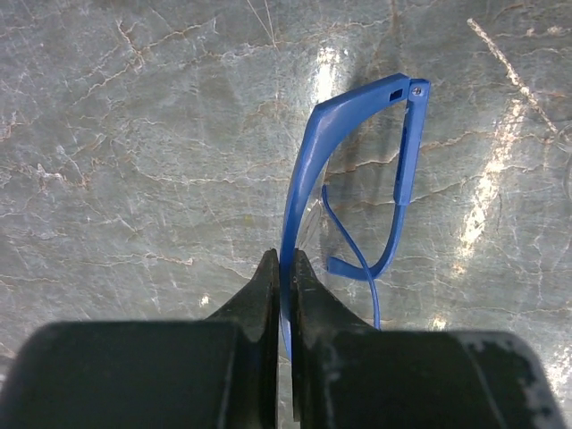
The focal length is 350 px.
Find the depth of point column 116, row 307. 10in
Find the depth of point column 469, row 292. 7in
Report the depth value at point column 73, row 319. 11in
